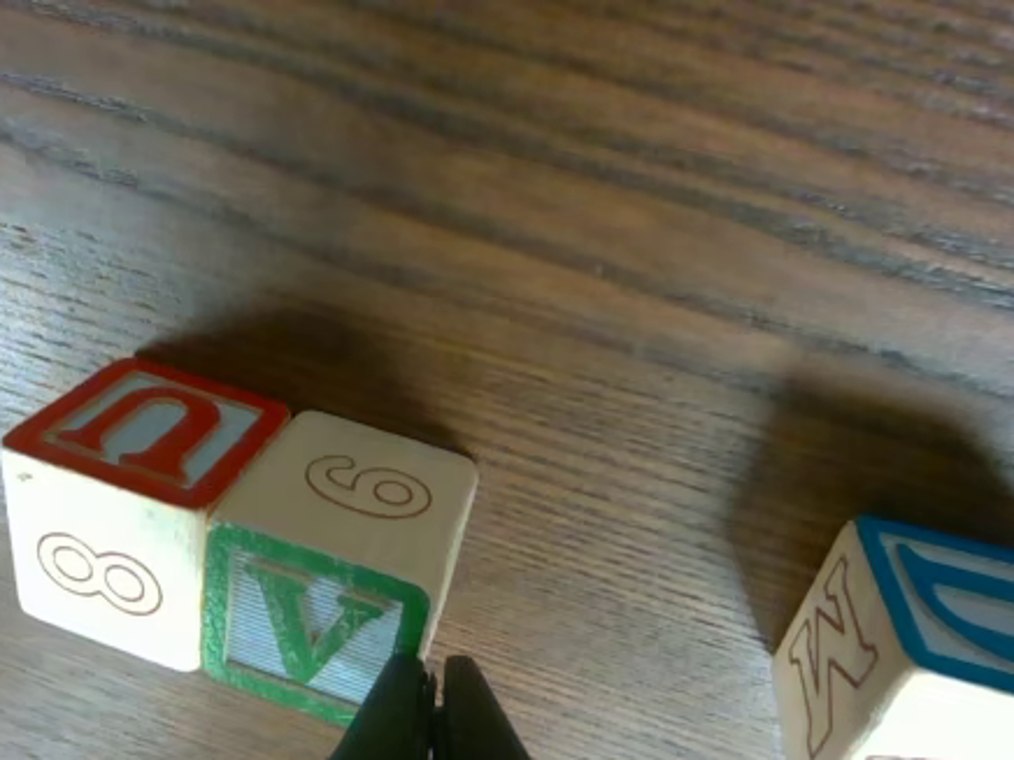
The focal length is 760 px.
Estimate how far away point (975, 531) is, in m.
0.100
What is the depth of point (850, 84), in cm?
8.1
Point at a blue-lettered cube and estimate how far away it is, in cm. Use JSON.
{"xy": [980, 705], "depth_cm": 7.7}
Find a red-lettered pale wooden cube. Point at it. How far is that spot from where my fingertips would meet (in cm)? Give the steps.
Where the fingertips would meet: at (426, 692), depth ≈ 9.5 cm
Red-lettered pale wooden cube: at (122, 463), depth ≈ 9.6 cm
Forward = object depth - fingertip depth = 9.6 - 9.5 = 0.1 cm
Right of the fingertips ≈ -3.9 cm
Down from the fingertips ≈ -2.9 cm
Distance = sqrt(forward^2 + right^2 + down^2) = sqrt(0.1^2 + (-3.9)^2 + (-2.9)^2) = 4.9 cm
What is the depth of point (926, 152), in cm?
8.2
